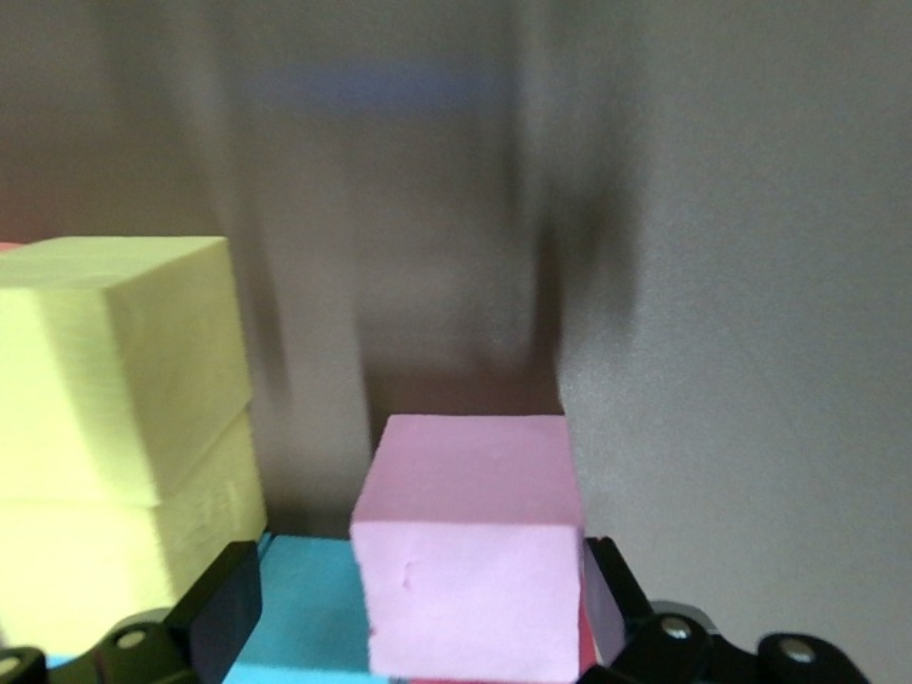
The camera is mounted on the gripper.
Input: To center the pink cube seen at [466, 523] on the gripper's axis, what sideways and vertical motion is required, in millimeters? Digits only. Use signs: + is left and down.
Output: [-13, -15]
